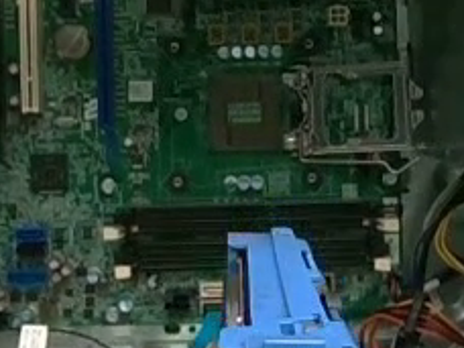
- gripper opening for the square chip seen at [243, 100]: 4.0 cm.
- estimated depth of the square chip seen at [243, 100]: 44.9 cm.
